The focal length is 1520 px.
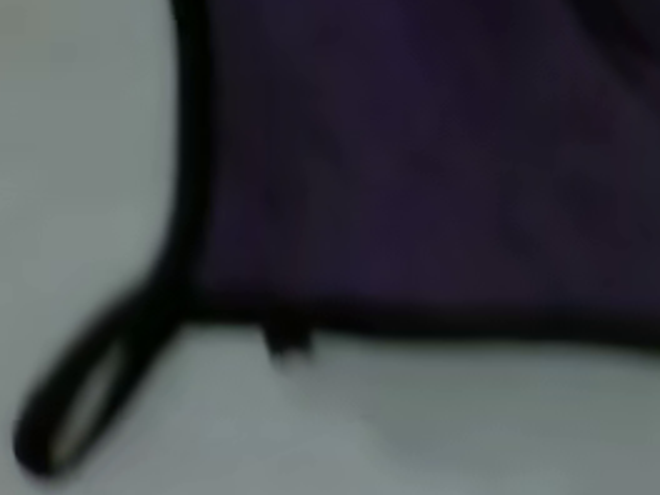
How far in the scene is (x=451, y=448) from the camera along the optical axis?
30.6 cm

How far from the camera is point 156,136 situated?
0.987 feet

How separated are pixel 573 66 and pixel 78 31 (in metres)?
0.097

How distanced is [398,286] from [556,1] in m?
0.062

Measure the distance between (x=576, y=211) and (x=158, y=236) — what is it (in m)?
0.082

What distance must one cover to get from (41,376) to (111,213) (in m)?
0.036

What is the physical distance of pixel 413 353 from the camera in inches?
11.97

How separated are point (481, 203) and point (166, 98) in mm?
65

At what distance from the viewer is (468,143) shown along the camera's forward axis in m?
0.291

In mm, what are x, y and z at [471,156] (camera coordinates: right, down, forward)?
(27, -18, 291)

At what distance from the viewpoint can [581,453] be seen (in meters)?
0.306

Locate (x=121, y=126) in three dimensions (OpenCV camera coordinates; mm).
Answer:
(-41, -24, 301)

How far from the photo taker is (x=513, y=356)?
304 mm

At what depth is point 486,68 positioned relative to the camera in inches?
11.37

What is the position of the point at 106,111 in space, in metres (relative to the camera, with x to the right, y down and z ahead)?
(-0.044, -0.027, 0.301)

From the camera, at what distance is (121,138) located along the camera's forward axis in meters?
0.301

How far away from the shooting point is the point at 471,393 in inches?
12.01
